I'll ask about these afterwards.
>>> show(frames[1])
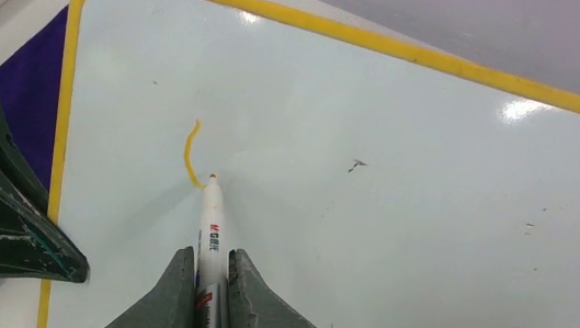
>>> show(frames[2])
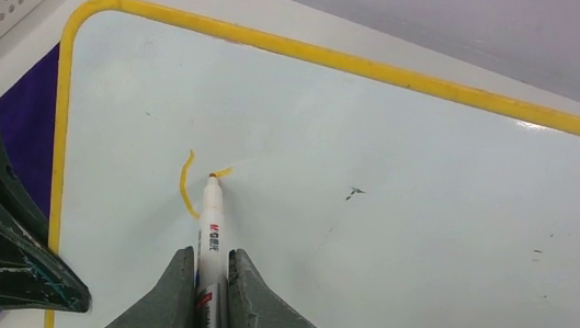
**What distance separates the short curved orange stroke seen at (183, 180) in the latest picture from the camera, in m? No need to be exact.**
~0.20 m

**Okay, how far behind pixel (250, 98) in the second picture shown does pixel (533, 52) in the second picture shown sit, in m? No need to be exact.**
~0.37 m

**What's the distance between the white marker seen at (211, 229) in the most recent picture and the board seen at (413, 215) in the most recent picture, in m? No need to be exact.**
~0.08 m

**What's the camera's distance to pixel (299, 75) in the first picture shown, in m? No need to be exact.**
~0.19 m

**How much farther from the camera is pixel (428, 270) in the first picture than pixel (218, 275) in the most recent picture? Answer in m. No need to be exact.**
0.08 m

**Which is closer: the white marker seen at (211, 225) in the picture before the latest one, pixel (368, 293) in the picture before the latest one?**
the white marker seen at (211, 225) in the picture before the latest one

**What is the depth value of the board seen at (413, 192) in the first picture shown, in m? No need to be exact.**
~0.20 m

